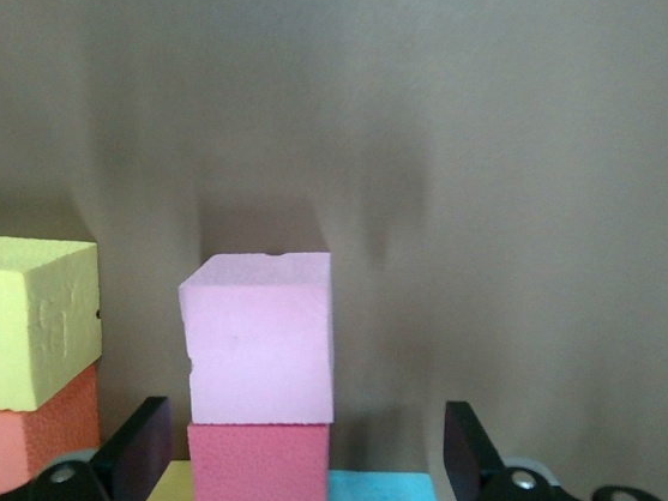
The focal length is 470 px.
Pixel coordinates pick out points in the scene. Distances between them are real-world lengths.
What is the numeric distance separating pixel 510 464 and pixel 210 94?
0.643 ft

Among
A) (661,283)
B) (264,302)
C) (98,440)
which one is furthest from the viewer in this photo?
(98,440)

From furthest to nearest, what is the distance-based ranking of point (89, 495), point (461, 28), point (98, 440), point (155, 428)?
point (98, 440)
point (461, 28)
point (155, 428)
point (89, 495)

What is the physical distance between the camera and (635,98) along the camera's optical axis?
0.722 ft

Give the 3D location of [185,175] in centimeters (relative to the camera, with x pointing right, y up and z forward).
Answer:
(-7.4, 3.7, 23.0)

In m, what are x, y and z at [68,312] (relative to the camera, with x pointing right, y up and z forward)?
(-0.124, -0.029, 0.217)

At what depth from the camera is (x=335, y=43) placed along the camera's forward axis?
216mm

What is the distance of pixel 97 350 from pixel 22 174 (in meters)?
0.097

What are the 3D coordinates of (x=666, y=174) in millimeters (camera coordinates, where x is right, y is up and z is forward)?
(165, 38, 228)

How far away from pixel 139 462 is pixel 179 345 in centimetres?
12.7

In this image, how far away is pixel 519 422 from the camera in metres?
0.259

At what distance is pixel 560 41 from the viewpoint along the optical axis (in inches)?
8.46

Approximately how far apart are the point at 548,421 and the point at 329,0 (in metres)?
0.249

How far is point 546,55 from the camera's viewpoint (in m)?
0.216

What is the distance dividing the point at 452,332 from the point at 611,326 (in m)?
0.085

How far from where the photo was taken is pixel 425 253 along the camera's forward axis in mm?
238

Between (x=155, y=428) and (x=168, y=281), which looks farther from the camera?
(x=168, y=281)

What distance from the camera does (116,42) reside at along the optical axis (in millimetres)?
217

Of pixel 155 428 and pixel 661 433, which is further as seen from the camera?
pixel 661 433

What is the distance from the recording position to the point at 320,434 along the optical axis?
188mm

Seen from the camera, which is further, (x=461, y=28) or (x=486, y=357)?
(x=486, y=357)

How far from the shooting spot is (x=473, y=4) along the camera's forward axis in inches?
8.33
